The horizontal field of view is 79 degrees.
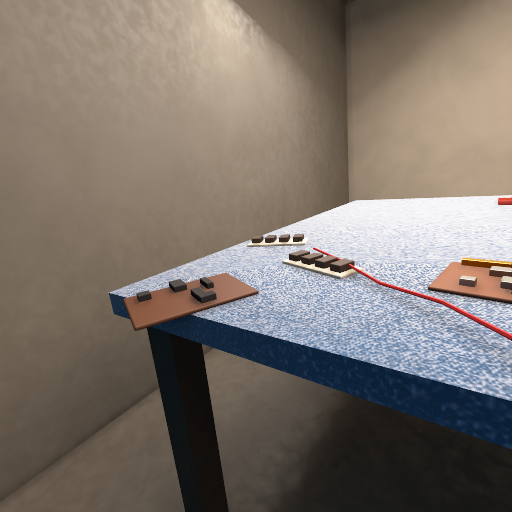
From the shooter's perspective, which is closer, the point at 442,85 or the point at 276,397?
the point at 276,397

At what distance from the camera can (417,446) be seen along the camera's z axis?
103.1 centimetres

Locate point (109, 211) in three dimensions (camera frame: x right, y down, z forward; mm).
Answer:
(-576, -175, 1206)

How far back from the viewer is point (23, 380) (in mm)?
1013

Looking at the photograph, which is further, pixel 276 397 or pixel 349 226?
pixel 276 397

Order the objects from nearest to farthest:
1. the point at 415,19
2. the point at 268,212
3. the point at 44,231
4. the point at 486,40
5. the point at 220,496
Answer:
the point at 220,496
the point at 44,231
the point at 268,212
the point at 486,40
the point at 415,19

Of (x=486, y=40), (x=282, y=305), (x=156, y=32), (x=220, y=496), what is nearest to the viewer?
(x=282, y=305)

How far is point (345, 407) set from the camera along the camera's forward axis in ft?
4.030

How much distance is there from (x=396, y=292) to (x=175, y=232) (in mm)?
1160

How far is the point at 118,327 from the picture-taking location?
50.09 inches

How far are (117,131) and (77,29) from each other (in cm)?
33.8

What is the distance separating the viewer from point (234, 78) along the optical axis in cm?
173.3

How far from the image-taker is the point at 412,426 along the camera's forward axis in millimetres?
1110

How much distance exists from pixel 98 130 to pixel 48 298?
0.636 meters

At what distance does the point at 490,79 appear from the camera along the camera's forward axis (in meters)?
2.447

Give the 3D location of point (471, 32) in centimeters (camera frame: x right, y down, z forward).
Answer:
(171.5, -177.8, 243.9)

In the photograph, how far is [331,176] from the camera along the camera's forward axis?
9.610ft

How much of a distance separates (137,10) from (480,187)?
2.845 meters

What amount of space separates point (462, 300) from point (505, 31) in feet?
9.919

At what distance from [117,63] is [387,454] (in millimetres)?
1716

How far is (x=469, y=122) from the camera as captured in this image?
102.05 inches

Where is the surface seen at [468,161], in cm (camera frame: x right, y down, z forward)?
(184.7, -82.2, 266.5)

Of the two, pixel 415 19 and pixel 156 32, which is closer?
pixel 156 32
